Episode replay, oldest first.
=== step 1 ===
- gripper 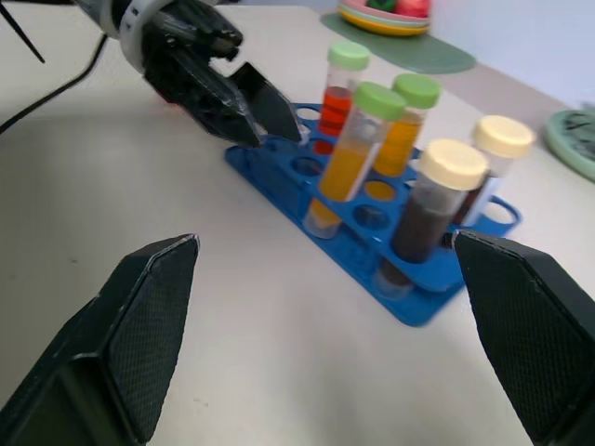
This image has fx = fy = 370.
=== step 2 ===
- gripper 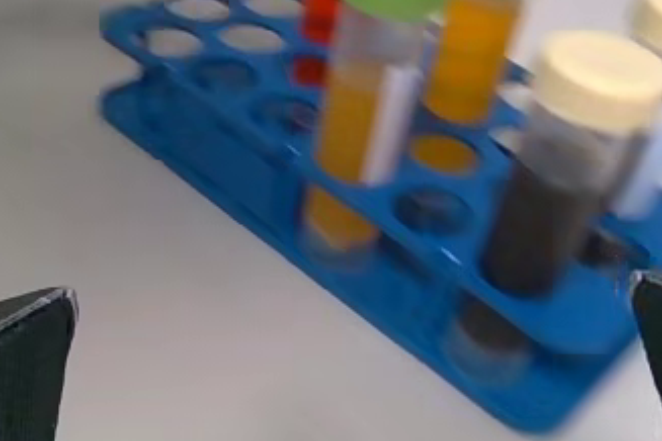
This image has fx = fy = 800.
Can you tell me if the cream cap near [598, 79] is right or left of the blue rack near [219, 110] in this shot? Right
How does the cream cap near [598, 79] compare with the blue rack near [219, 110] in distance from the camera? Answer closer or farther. Closer
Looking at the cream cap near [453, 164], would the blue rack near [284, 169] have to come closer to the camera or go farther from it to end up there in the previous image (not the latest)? Closer
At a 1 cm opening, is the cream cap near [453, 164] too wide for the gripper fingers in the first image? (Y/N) Y
